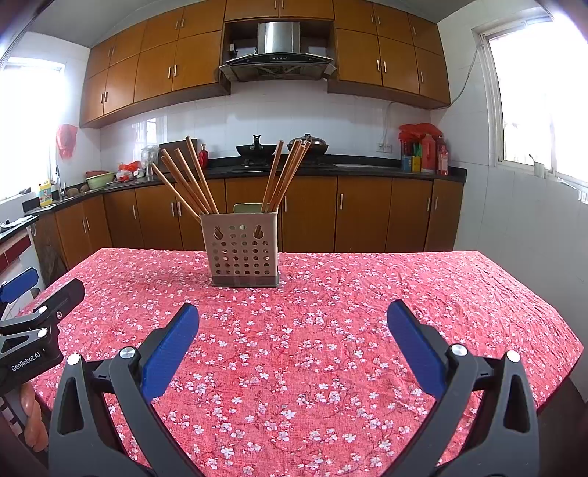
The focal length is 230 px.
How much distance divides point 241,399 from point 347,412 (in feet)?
0.351

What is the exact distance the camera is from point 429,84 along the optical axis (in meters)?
1.317

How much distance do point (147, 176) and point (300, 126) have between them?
1.429 meters

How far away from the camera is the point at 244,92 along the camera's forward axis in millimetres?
1630

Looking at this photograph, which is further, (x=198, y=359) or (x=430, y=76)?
(x=430, y=76)

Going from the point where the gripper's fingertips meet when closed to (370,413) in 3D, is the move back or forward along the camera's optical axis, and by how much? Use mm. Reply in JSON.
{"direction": "forward", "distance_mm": 36}

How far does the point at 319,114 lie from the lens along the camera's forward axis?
1.731 m

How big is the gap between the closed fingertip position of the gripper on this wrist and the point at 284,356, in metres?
0.158

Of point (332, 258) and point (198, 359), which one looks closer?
point (198, 359)

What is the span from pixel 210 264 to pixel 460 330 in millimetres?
425

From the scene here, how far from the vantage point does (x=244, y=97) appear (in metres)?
1.648

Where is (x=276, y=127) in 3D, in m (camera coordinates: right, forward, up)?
(-0.146, 1.757, 0.940)

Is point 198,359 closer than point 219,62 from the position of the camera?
Yes

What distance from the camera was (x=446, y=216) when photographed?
1517 millimetres

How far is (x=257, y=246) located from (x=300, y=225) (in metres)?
1.145

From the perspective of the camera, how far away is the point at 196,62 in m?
1.202

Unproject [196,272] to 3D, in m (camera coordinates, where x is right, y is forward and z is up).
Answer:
(-0.200, 0.433, -0.070)

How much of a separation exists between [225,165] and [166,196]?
642mm

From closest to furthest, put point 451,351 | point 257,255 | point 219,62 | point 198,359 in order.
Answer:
point 451,351
point 198,359
point 257,255
point 219,62

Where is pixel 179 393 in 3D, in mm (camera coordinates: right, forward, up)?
(-122, 178, -167)

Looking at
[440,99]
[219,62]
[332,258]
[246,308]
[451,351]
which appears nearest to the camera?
[451,351]

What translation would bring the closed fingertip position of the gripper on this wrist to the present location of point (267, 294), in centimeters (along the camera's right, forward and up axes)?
(-4.5, 24.3, -5.9)

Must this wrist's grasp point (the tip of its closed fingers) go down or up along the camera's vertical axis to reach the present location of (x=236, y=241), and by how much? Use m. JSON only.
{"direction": "up", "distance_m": 0.031}

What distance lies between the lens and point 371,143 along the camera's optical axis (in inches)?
71.97

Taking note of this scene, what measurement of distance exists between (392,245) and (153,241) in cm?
180.6

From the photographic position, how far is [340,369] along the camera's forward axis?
225 mm

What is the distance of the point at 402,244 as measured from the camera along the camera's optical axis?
159.1 cm
